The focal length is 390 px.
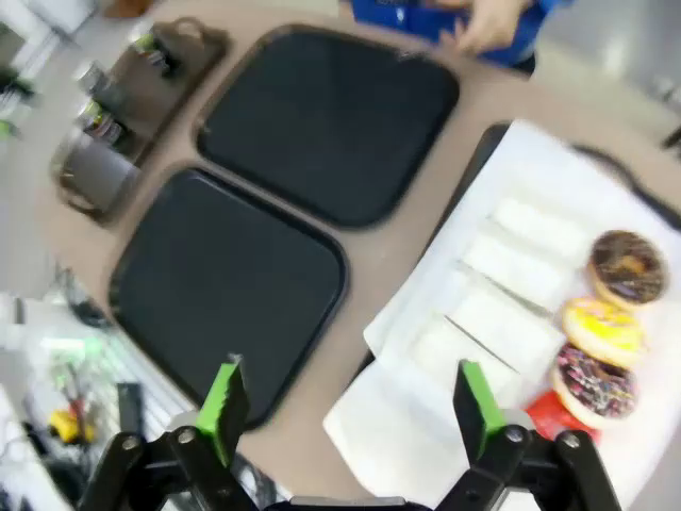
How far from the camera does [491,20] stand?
0.35 m

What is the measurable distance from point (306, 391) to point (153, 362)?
22.5cm

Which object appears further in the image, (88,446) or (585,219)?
(88,446)

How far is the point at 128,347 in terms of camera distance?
0.68 meters

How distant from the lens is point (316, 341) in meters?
0.42

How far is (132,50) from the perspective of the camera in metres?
0.68

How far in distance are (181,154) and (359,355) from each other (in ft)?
1.33

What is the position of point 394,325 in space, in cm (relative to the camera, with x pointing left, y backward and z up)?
(-5.1, -36.8, -6.0)

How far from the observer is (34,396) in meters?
0.66

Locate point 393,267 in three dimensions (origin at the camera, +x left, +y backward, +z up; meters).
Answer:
(-0.057, -0.421, -0.005)

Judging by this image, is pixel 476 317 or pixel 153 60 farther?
pixel 153 60

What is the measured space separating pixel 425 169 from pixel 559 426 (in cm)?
31.4

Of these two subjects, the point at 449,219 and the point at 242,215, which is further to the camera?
the point at 242,215

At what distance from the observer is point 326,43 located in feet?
1.72

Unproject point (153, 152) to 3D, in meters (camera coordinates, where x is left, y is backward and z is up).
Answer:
(0.311, -0.570, 0.183)

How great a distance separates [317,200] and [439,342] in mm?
225

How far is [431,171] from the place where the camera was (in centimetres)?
43.4

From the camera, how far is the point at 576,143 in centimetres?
38.8

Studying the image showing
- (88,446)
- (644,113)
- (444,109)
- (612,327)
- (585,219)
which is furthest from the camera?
(644,113)

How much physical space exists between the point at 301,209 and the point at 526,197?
0.866 feet

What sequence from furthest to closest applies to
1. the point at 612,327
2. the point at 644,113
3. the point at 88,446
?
the point at 644,113, the point at 88,446, the point at 612,327

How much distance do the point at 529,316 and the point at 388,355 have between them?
13.9cm

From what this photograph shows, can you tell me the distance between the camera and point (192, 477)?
0.08 meters
